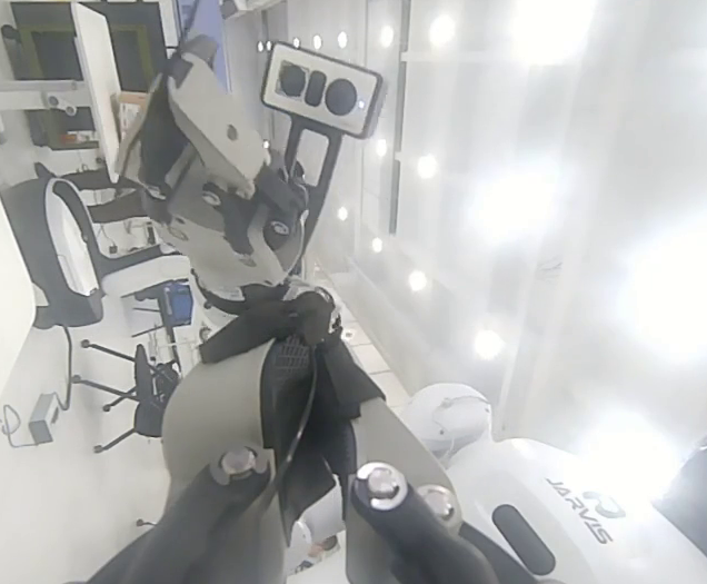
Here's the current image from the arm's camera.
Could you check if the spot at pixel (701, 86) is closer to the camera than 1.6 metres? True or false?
False
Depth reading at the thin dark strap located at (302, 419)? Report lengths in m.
It's about 0.14 metres away.
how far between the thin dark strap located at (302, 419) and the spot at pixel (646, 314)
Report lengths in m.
Approximately 3.30 metres.
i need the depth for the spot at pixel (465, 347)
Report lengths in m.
Around 5.45 metres.
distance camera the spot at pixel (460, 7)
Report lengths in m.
About 5.08 metres.
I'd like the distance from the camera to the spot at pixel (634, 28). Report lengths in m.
Looks like 3.03 metres.
